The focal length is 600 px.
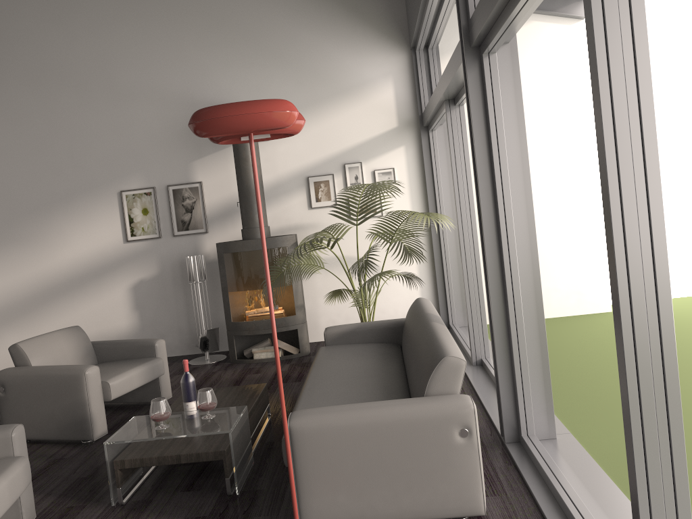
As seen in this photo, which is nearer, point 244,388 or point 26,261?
point 244,388

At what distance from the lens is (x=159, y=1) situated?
6.61 meters

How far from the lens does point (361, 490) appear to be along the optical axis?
2.60 m

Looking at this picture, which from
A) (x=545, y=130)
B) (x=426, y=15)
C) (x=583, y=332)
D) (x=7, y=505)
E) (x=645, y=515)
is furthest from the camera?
(x=545, y=130)

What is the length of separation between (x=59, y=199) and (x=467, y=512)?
19.2ft

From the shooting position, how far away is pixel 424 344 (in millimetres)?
3180

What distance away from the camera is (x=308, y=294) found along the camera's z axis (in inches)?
263

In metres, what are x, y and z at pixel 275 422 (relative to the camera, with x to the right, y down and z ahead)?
(-0.50, 1.30, 4.20)

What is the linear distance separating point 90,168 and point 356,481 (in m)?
5.38

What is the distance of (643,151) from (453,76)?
7.97 ft

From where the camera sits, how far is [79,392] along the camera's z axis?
4128 millimetres

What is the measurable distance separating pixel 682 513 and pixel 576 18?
5.80 metres

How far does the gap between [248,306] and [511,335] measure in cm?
365

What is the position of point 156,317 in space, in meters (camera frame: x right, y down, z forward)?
(-2.15, 0.92, 6.78)

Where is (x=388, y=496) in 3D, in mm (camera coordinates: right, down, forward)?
(186, 1129, 2599)

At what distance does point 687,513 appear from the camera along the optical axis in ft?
5.69

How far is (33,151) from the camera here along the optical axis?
266 inches

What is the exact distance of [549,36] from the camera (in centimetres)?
643

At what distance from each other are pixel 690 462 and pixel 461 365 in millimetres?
1291

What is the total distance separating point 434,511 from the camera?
260cm

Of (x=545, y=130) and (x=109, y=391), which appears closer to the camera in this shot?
(x=109, y=391)

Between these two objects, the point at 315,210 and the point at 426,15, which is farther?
the point at 315,210

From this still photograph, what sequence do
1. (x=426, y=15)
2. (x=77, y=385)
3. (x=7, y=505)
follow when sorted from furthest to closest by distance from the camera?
(x=426, y=15), (x=77, y=385), (x=7, y=505)
